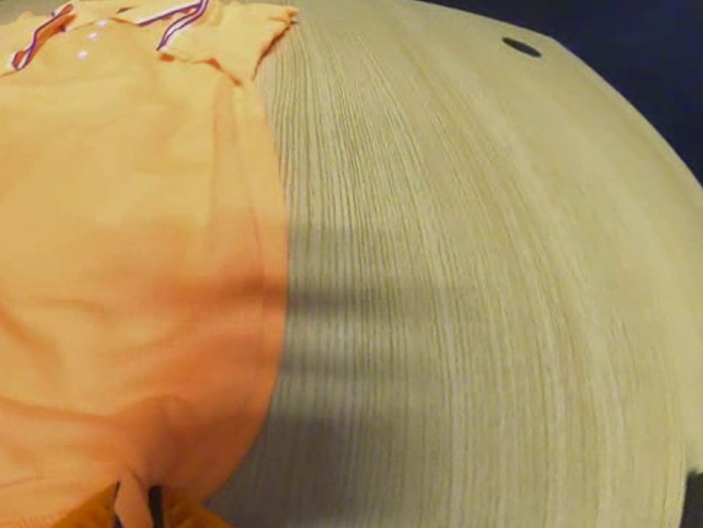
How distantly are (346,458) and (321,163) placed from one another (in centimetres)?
16.8

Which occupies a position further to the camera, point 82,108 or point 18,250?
point 82,108

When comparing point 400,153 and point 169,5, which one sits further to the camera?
point 169,5

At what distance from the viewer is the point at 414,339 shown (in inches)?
7.30

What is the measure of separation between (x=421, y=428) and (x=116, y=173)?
19.3 cm

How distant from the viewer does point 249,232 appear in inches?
7.92

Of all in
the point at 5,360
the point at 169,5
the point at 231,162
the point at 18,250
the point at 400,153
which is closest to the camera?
the point at 5,360

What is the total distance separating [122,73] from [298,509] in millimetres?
326

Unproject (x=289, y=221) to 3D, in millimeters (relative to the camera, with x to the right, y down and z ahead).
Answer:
(-28, -22, 214)

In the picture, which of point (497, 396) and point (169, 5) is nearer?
point (497, 396)

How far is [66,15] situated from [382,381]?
47.7 centimetres

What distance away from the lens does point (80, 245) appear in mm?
175

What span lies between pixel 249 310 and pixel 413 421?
0.08 meters

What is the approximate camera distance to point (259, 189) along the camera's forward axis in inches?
8.70

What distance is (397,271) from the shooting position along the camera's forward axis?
207mm

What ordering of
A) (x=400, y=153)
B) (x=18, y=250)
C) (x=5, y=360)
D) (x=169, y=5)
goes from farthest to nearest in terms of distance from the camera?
(x=169, y=5), (x=400, y=153), (x=18, y=250), (x=5, y=360)

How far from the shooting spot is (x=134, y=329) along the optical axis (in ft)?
0.51

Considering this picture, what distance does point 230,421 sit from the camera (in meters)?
0.14

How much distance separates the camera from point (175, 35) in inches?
12.81

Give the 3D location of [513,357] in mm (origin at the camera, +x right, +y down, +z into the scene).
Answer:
(75, 41, 192)

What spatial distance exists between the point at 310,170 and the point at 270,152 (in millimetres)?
25

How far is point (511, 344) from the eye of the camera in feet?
0.65

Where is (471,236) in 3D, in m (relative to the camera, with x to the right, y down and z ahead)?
(0.063, -0.016, 0.235)
